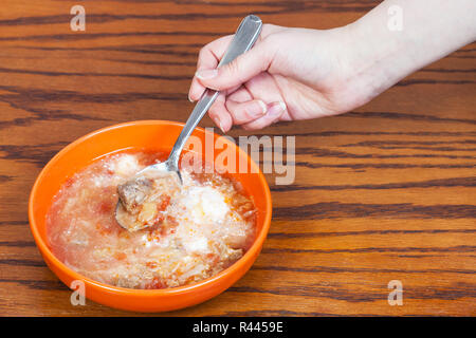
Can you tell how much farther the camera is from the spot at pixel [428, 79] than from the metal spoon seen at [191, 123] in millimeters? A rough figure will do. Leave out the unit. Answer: 137
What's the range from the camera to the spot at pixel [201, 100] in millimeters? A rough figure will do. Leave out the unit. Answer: 621
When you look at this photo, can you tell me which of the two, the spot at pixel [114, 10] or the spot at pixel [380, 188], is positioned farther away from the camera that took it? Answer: spot at pixel [114, 10]
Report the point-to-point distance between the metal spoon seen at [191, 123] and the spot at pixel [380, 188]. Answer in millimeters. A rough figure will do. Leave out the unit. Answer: 151
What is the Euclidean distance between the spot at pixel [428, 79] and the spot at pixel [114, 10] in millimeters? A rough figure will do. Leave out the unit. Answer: 303
